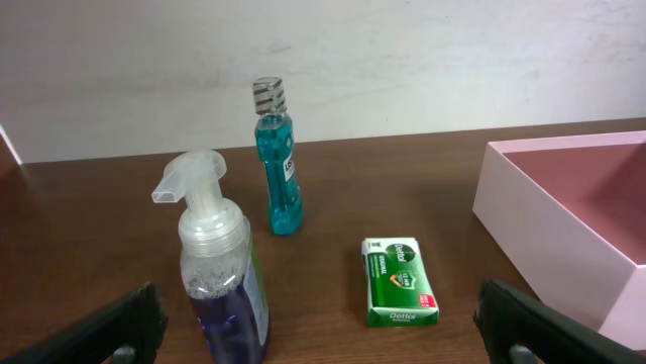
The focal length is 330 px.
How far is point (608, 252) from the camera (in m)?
0.220
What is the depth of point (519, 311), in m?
0.076
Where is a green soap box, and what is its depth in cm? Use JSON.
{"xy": [399, 281], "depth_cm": 27.9}
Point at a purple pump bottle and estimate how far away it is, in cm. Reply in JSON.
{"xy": [217, 273], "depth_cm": 19.1}
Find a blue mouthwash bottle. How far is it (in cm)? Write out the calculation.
Position in the image: (281, 162)
Edge pixels: (267, 76), (286, 235)
Apparent span = √((286 − 267)² + (235 − 76)²) = 160 px
Real span ≈ 17.7 cm
Distance from the camera = focal length × real span ÷ apparent span = 330 × 17.7 ÷ 160 = 36.5 cm
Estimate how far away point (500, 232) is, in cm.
34.9
